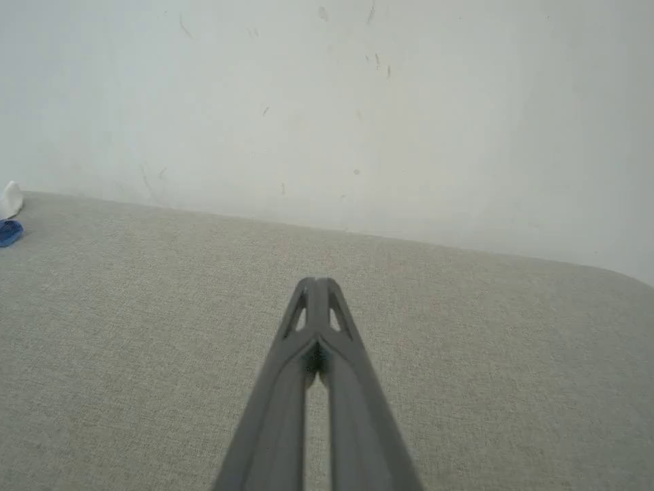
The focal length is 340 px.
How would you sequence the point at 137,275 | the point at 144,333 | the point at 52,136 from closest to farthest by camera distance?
1. the point at 144,333
2. the point at 137,275
3. the point at 52,136

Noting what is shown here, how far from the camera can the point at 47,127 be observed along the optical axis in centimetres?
58.5

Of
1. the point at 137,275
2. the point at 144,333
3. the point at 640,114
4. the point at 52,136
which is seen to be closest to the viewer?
the point at 144,333

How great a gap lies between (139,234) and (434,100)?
43.5 cm

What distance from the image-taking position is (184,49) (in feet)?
1.588

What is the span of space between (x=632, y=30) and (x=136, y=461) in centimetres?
67.0

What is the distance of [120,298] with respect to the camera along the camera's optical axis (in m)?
0.298

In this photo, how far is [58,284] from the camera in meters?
0.308

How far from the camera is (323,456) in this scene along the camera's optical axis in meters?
0.201

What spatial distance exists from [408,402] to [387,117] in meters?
0.400

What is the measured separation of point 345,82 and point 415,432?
443 mm

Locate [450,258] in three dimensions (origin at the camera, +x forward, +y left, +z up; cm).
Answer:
(42.5, -15.3, -1.5)

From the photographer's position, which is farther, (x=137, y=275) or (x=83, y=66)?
(x=83, y=66)

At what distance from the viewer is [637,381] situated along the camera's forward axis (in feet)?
0.935

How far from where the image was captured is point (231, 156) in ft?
1.867

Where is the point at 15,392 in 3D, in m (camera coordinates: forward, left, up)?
(0.219, 0.216, -0.102)

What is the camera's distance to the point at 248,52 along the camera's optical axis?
0.477 m

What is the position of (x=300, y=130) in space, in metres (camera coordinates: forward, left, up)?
(0.529, 0.043, 0.182)

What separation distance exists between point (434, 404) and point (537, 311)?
0.586 ft

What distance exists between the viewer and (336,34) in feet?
1.480

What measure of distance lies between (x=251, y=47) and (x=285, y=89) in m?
0.072

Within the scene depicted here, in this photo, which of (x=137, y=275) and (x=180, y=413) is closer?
(x=180, y=413)

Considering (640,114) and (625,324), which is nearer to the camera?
(625,324)
